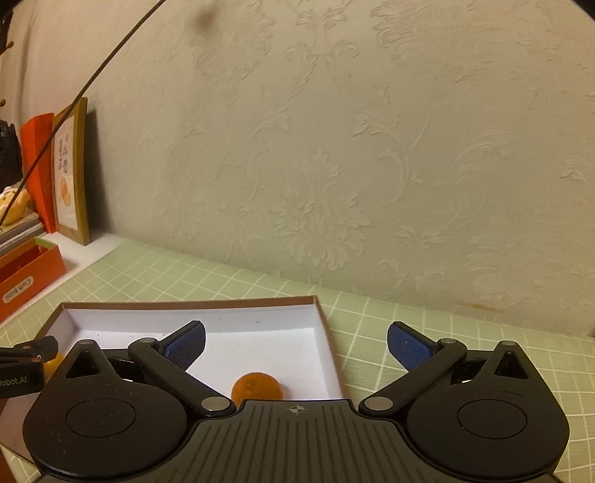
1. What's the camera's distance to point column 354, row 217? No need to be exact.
I'd say 0.35 metres.
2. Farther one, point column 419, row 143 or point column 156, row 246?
That would be point column 156, row 246.
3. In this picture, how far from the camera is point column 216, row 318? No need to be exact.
It's 0.29 metres away.
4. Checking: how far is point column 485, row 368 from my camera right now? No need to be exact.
Depth: 0.06 metres.
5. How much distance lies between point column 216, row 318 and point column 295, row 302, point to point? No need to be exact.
That's roughly 0.09 metres.
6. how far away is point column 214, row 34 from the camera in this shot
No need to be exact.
Estimated at 0.30 metres.
